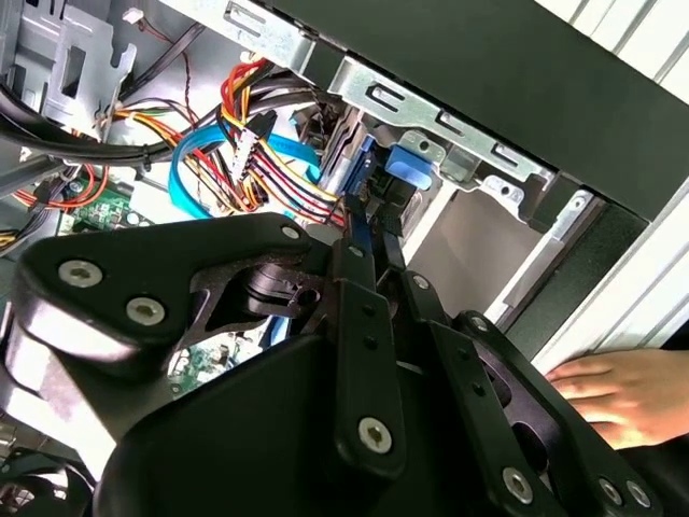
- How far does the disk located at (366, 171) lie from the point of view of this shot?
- 6.5 inches
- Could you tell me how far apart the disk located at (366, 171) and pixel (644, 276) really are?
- 13.1 inches
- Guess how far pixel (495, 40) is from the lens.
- 5.0 inches
